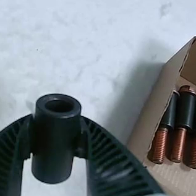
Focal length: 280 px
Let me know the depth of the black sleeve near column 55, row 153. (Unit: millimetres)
126

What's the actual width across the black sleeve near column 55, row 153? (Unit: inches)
1

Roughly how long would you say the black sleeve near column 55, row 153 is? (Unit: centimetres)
4

